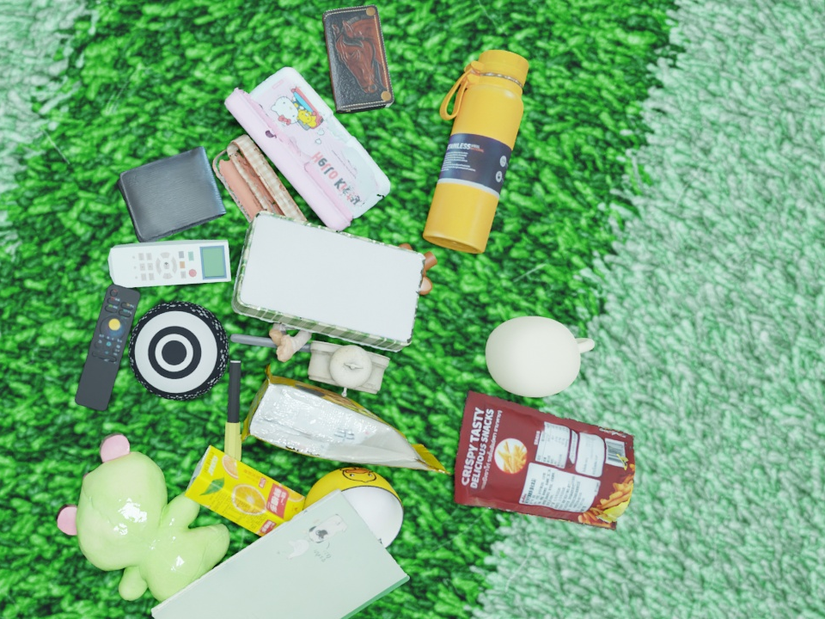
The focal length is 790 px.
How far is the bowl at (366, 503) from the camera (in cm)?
92.9
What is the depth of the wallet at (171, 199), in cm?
94.9
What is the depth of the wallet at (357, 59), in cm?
96.3
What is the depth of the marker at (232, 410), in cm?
95.5
